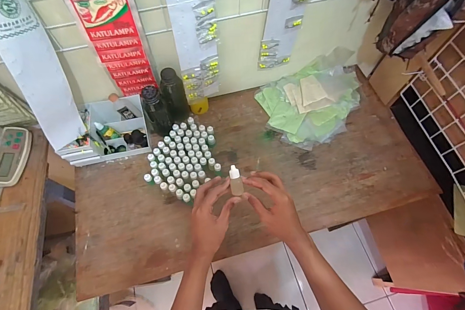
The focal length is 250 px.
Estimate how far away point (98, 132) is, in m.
0.69
